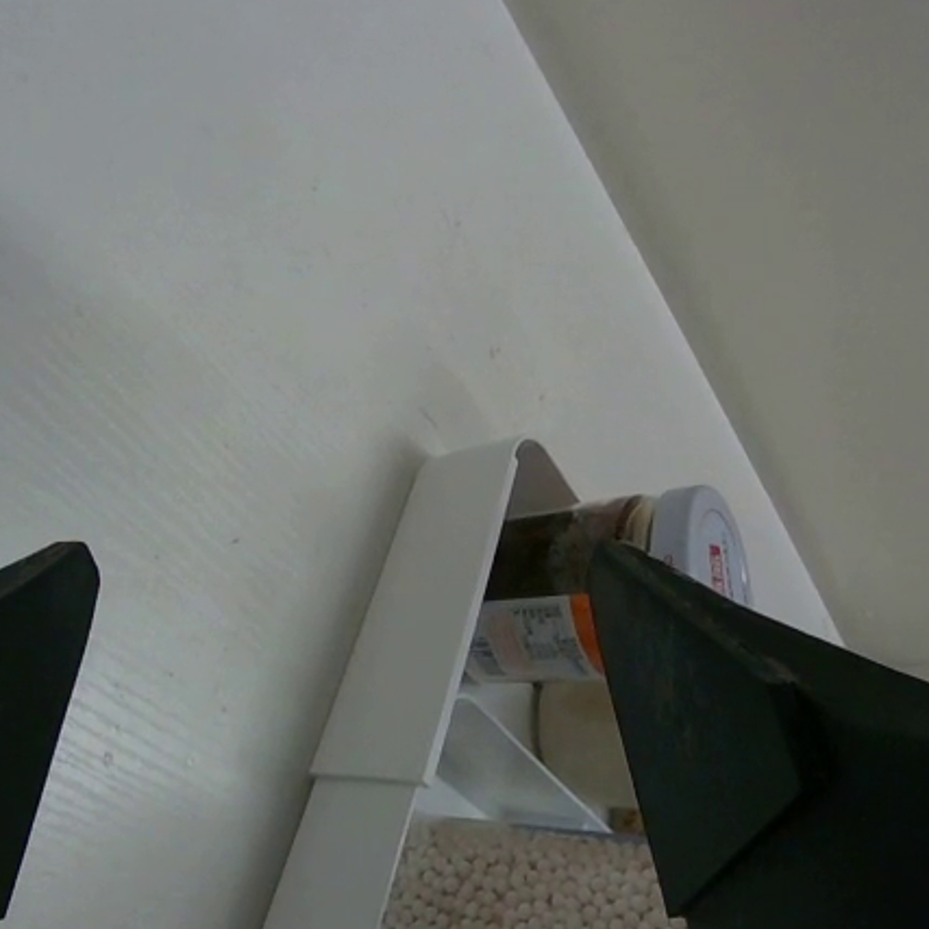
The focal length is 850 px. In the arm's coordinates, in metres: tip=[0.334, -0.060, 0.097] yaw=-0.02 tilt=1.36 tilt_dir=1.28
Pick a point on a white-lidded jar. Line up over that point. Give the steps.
White-lidded jar: pixel (701, 553)
Spot straight below the gripper: (63, 613)
Error right in the picture: about 0.149 m
Error up in the picture: about 0.028 m
Picture right, in the arm's axes = (cos(yaw), sin(yaw)) = (cos(-0.02), sin(-0.02)) = (1.000, -0.020)
Picture up, in the arm's axes = (-sin(yaw), cos(yaw)) = (0.020, 1.000)
Move = error right * picture right + error up * picture up = 0.149 * (1.000, -0.020) + 0.028 * (0.020, 1.000) = (0.150, 0.025) m
Target = tip + move = (0.334, -0.060) + (0.150, 0.025) = (0.484, -0.035) m
Length of the move = sqrt(0.150^2 + 0.025^2) = 0.152 m
Lined up to begin with (within 0.02 m)? 0.152 >= 0.02, so no
